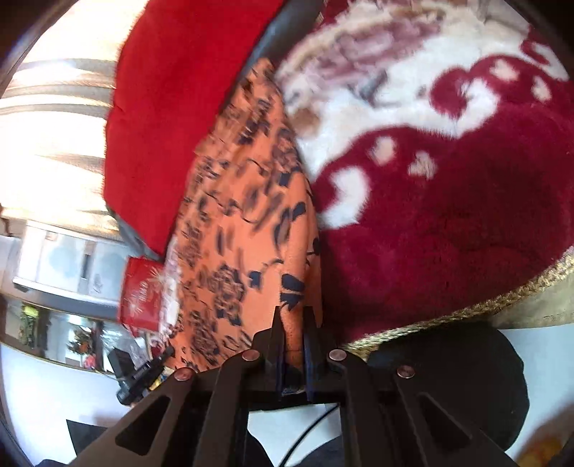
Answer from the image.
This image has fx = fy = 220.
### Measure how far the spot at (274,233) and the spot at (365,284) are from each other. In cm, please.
8.0

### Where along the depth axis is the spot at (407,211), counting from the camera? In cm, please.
10.1

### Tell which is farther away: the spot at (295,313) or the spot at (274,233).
spot at (274,233)

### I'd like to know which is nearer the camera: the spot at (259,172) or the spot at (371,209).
spot at (371,209)

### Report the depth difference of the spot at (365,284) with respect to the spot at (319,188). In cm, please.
-3.0

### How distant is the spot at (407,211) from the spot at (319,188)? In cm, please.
6.5

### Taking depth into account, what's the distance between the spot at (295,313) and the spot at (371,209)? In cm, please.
7.0

